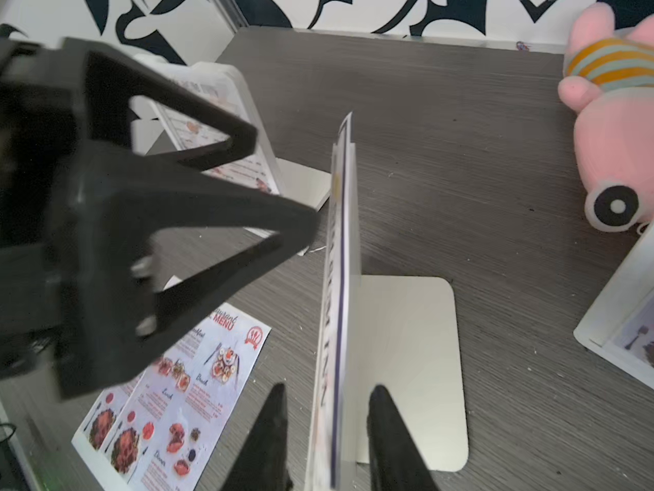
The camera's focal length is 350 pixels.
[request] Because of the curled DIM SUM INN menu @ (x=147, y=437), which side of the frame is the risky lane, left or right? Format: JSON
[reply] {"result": "left"}
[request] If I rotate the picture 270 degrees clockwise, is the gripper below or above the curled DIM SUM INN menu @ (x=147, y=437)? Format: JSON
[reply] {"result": "above"}
